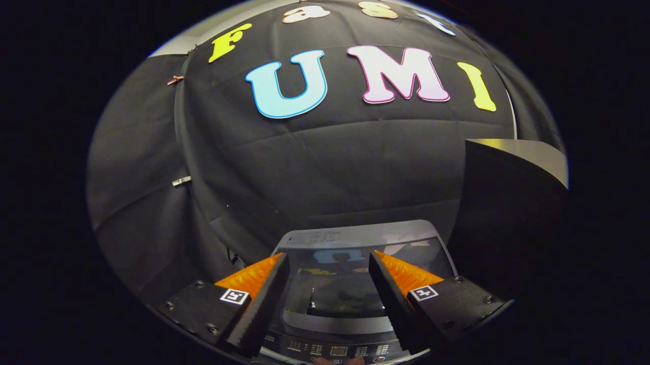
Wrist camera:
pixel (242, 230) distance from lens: 0.80 m
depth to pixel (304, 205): 0.68 m
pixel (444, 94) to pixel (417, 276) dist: 0.69 m
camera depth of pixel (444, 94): 0.41 m
